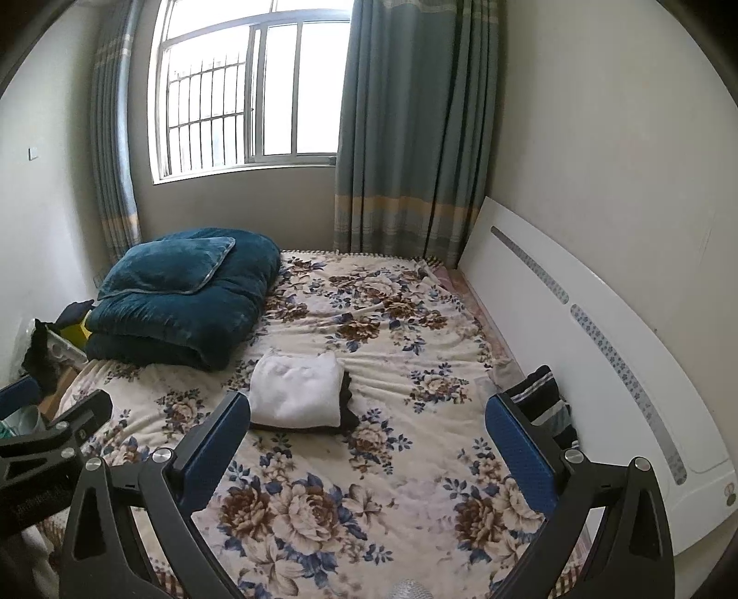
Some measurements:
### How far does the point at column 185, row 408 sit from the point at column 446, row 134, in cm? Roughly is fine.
Straight line: 174cm.

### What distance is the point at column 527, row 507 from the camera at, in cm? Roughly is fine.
Maybe 54cm.

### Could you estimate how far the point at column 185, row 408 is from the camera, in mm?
I'd say 703mm.

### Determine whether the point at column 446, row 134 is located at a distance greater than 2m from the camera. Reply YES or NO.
NO

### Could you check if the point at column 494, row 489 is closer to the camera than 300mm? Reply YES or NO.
NO

